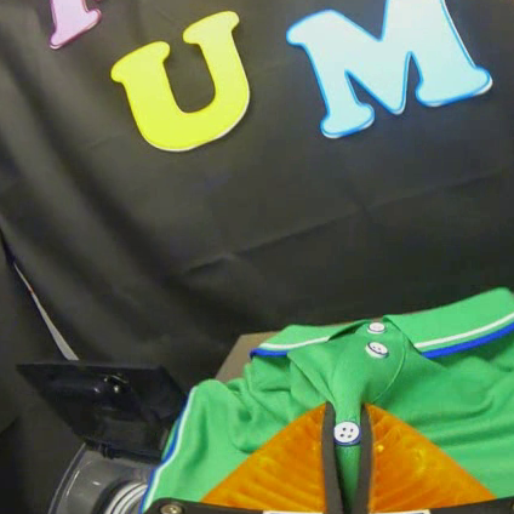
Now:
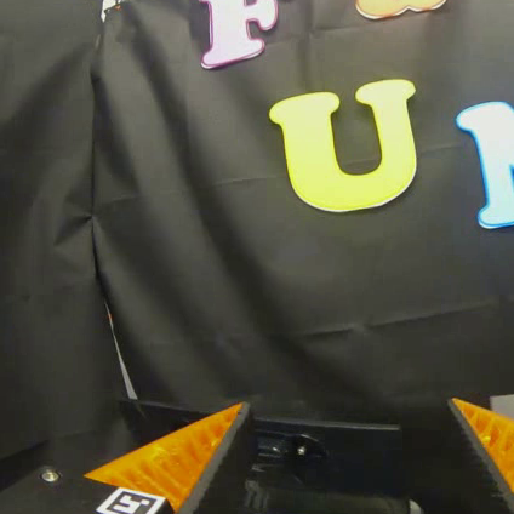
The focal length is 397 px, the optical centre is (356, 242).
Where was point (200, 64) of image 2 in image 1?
[49, 47]
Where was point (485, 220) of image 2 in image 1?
[328, 130]
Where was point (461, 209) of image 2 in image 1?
[303, 123]
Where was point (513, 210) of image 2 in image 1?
[355, 115]
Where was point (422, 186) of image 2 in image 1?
[260, 108]
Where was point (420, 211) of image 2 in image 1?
[263, 133]
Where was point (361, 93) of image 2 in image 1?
[188, 34]
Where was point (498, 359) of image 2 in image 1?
[371, 270]
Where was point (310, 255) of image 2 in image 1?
[171, 197]
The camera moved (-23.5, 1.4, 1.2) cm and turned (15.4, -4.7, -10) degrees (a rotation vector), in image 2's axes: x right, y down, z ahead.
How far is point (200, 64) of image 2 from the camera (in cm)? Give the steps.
Match in image 1: (49, 47)
Lens distortion: too large to triangulate
Depth ≈ 84.4 cm
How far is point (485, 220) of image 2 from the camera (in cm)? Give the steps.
Match in image 1: (328, 130)
Lens distortion: too large to triangulate
Depth ≈ 78.8 cm
